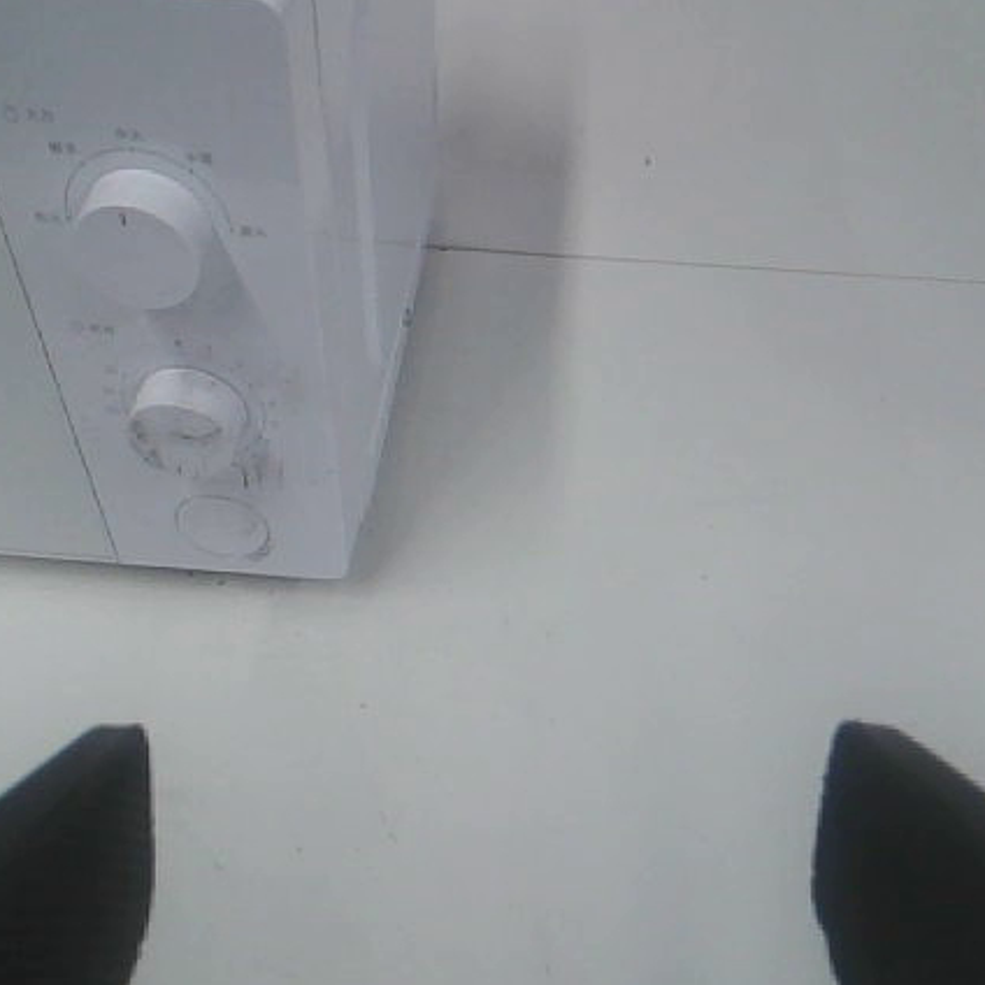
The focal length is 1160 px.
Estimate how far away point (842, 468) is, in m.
0.534
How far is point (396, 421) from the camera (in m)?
0.547
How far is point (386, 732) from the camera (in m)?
0.438
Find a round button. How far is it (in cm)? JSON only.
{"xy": [228, 528], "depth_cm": 44.4}
